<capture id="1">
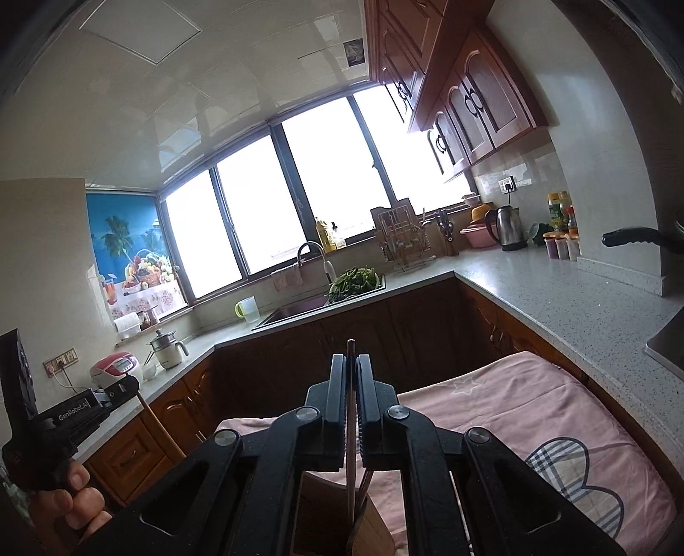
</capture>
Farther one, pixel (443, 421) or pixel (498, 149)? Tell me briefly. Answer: That would be pixel (498, 149).
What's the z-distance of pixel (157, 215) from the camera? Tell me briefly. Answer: Looks like 192.1 centimeters.
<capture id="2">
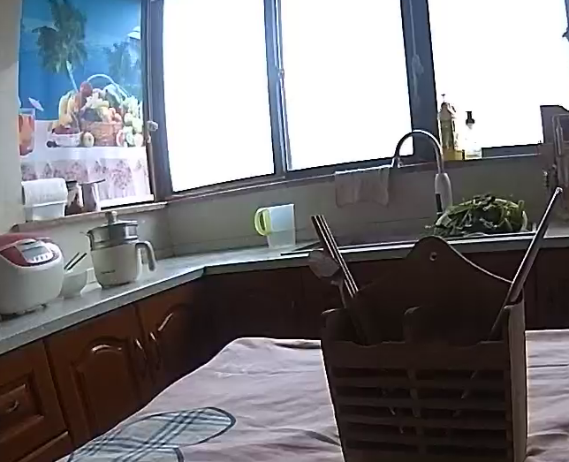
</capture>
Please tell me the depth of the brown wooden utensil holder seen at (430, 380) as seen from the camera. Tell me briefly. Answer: 35.7 centimeters.
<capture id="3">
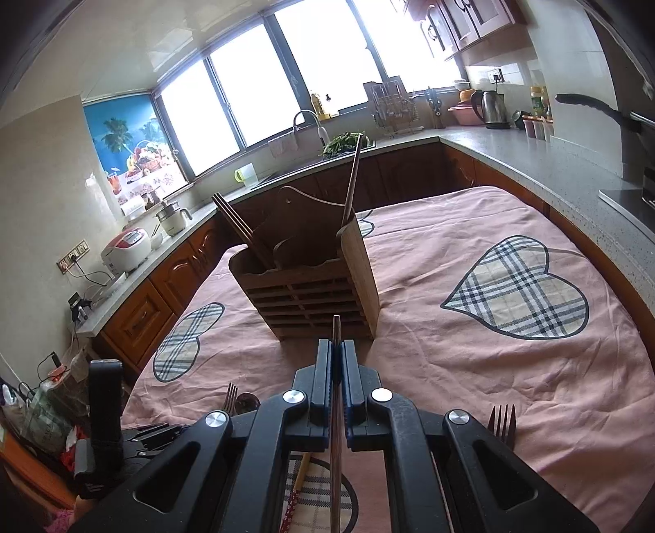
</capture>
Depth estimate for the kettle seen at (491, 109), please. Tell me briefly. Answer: About 87.2 centimeters from the camera.
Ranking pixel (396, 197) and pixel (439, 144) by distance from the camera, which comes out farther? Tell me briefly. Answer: Pixel (396, 197), I'd say.
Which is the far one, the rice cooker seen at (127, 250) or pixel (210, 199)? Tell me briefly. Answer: It's pixel (210, 199).
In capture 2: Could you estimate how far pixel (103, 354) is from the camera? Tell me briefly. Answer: About 134.3 centimeters from the camera.
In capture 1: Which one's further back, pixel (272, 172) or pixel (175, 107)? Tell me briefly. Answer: Pixel (272, 172) is farther.
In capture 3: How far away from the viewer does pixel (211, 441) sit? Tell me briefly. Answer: I'd estimate 5.4 centimeters.
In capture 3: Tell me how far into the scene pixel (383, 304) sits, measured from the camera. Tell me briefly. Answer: 32.9 centimeters from the camera.
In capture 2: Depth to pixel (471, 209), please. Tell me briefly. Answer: The camera is 164.7 centimeters from pixel (471, 209).
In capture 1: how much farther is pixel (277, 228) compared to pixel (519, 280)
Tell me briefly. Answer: Pixel (277, 228) is farther by 125.2 centimeters.
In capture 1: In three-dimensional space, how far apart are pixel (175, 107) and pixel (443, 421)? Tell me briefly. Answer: About 189.5 centimeters, straight-line.
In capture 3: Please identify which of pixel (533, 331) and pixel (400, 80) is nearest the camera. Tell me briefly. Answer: Pixel (533, 331) sits closer.
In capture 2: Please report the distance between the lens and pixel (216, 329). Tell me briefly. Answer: Maybe 178.3 centimeters.
